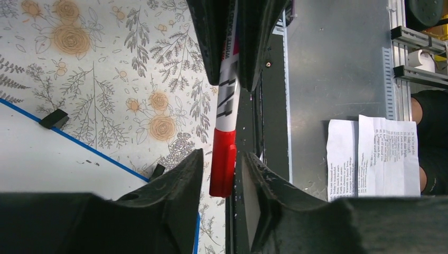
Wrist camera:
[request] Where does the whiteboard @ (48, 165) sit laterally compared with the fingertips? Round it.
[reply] 19 centimetres to the left or so.
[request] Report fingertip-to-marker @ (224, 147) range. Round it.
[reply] My estimate: 4 centimetres.
